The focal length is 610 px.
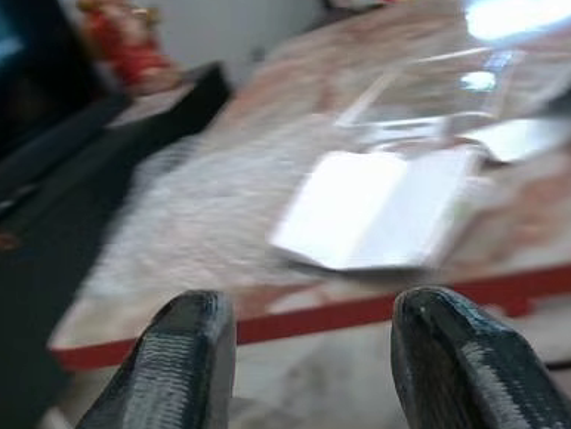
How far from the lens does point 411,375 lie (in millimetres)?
92

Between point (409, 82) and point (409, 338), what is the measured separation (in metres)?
0.55

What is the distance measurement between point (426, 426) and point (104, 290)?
378mm

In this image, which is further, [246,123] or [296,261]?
[246,123]

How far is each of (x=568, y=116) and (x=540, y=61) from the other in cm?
15.9

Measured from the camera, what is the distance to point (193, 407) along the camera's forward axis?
61 mm

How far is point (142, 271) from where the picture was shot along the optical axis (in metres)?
0.43

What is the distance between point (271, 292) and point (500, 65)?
13.12 inches

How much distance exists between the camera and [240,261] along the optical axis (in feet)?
1.30

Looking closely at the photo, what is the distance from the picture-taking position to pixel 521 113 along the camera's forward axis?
43.1 centimetres

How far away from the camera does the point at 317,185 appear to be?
0.41 metres

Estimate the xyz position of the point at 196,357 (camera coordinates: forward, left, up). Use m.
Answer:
(0.068, 0.010, -0.017)

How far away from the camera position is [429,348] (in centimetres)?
8.2

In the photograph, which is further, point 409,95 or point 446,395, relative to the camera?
point 409,95

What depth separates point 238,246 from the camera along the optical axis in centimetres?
41.6

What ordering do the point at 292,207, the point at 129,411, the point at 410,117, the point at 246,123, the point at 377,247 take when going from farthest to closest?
the point at 246,123 > the point at 410,117 > the point at 292,207 > the point at 377,247 > the point at 129,411

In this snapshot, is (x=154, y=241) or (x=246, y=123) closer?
(x=154, y=241)

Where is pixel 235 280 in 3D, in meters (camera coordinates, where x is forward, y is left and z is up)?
(0.375, 0.031, -0.042)

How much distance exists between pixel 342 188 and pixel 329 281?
0.08 metres

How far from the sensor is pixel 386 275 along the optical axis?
0.32 m

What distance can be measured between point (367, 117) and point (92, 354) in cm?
31.7

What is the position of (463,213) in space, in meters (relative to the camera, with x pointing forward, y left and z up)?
(0.349, -0.102, 0.000)

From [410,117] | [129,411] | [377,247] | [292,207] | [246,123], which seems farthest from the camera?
[246,123]
